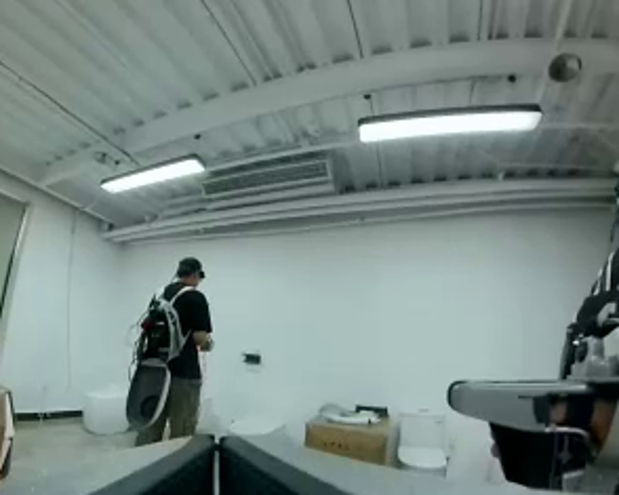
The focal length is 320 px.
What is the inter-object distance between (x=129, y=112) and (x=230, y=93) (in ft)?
2.898

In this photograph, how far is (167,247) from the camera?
4.037 meters

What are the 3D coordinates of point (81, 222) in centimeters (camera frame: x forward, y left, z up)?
(354.3, 302.0, 41.8)

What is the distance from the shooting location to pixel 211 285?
12.081ft

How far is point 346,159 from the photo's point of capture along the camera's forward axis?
122.98 inches

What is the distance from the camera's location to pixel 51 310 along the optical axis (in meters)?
2.975

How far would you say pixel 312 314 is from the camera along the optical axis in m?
3.317

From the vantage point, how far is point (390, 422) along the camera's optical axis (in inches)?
103.29

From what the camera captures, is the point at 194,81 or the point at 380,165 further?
the point at 380,165

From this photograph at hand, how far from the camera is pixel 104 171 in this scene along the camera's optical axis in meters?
2.980

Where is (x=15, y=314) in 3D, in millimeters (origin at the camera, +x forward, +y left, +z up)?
(2532, 3274, -718)

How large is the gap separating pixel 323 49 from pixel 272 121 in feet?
2.530

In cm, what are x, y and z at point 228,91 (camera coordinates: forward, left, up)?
(223.5, 55.2, 118.4)

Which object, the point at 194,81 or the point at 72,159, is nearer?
the point at 194,81

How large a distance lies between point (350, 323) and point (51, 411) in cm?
376.9

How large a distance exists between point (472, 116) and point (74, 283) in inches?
176.07

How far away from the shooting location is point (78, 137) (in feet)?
8.033

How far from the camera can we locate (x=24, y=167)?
252.8 centimetres

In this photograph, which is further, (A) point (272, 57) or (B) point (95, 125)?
(B) point (95, 125)

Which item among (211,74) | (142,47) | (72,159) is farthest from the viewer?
(72,159)

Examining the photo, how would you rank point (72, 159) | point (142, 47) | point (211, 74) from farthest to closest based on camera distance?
1. point (72, 159)
2. point (211, 74)
3. point (142, 47)

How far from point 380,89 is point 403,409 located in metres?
2.656

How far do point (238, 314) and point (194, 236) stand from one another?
1235 millimetres
